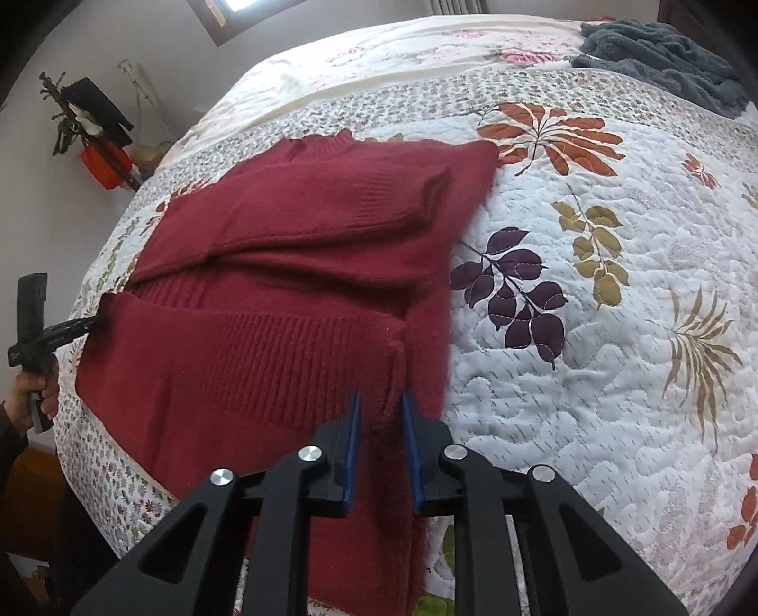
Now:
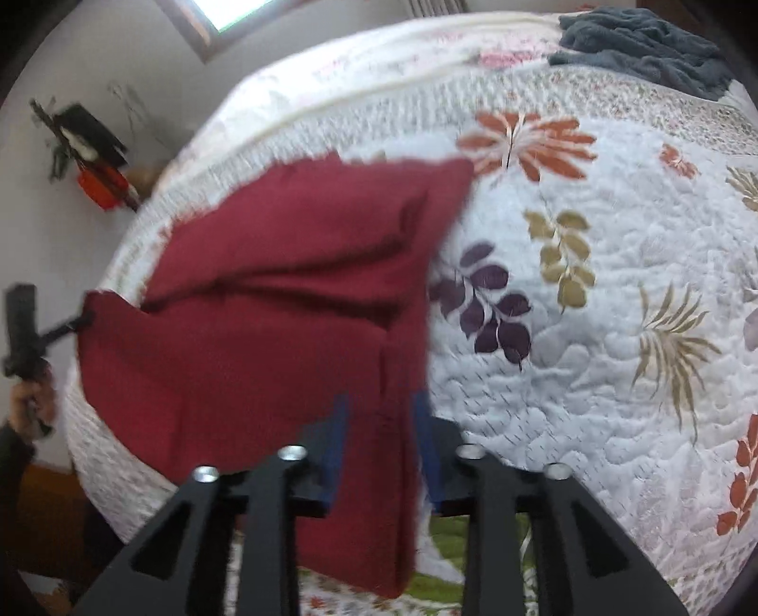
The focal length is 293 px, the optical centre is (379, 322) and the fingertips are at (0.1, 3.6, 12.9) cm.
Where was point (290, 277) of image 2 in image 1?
[293, 254]
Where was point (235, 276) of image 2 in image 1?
[230, 251]
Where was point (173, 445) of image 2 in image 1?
[151, 431]
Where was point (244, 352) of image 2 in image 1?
[234, 334]
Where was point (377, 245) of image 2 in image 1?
[393, 222]
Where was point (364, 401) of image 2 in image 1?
[376, 395]
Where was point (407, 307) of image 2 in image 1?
[427, 292]
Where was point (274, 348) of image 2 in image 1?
[269, 332]
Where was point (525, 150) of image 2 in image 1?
[552, 143]
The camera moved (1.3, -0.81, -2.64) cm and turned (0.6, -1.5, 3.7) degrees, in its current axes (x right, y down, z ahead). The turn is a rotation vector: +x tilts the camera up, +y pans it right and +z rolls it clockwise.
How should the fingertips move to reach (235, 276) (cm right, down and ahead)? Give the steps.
Match in image 1: (230, 251)
Lens distortion: too large to triangulate
Depth: about 27.0 cm
Right of the camera: about -14.7 cm
Down from the camera: about -4.7 cm
From the fingertips = (right, down, depth) - fingertips = (-14.7, -4.7, 27.0) - (0.1, 3.6, 12.9) = (-14.8, -8.3, 14.1) cm
Is that point where the fingertips would close? no
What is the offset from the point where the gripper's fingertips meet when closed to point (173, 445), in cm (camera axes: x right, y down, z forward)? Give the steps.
Match in image 1: (151, 431)
Lens distortion: too large to triangulate
Depth: about 19.2 cm
Right of the camera: about -18.1 cm
Down from the camera: about 10.8 cm
From the fingertips = (right, down, depth) - fingertips = (-18.1, 10.8, 19.2) - (0.1, 3.6, 12.9) = (-18.2, 7.2, 6.3) cm
Is that point where the fingertips would close? no
